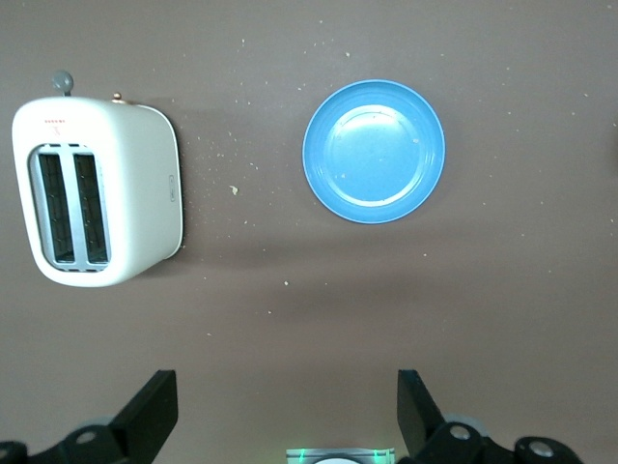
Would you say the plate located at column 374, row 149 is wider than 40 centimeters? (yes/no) No
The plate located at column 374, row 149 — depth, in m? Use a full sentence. The range from the camera to the plate located at column 374, row 149 is 0.541 meters.
